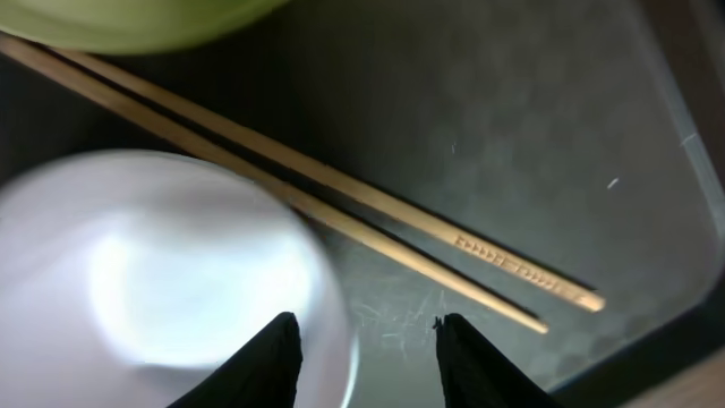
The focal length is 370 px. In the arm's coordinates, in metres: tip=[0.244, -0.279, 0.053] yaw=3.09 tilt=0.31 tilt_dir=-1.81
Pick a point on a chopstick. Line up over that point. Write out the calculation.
Chopstick: pixel (331, 177)
Where the gripper would land: (354, 263)
Gap right in the image: about -0.010 m
Gap up in the image: about 0.037 m
Image right, in the arm's axes = (cos(yaw), sin(yaw)) = (cos(3.09), sin(3.09)) = (-0.999, 0.052)
Image up, in the arm's axes = (-sin(yaw), cos(yaw)) = (-0.052, -0.999)
Move = gap right * image right + gap up * image up = -0.010 * (-0.999, 0.052) + 0.037 * (-0.052, -0.999) = (0.008, -0.037) m
New position = tip + move = (0.244, -0.279) + (0.008, -0.037) = (0.252, -0.316) m
Distance to move = sqrt(0.008^2 + (-0.037)^2) = 0.038 m
Lined up to begin with (within 0.02 m)? 0.038 >= 0.02, so no
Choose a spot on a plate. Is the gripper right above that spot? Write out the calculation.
Plate: pixel (160, 256)
Where the gripper would land: (354, 263)
Gap right in the image: about -0.077 m
Gap up in the image: about 0.005 m
Image right, in the arm's axes = (cos(yaw), sin(yaw)) = (cos(3.09), sin(3.09)) = (-0.999, 0.052)
Image up, in the arm's axes = (-sin(yaw), cos(yaw)) = (-0.052, -0.999)
Move = gap right * image right + gap up * image up = -0.077 * (-0.999, 0.052) + 0.005 * (-0.052, -0.999) = (0.077, -0.009) m
New position = tip + move = (0.244, -0.279) + (0.077, -0.009) = (0.321, -0.288) m
Distance to move = sqrt(0.077^2 + (-0.009)^2) = 0.078 m
Lined up (within 0.02 m)? 0.078 >= 0.02, so no
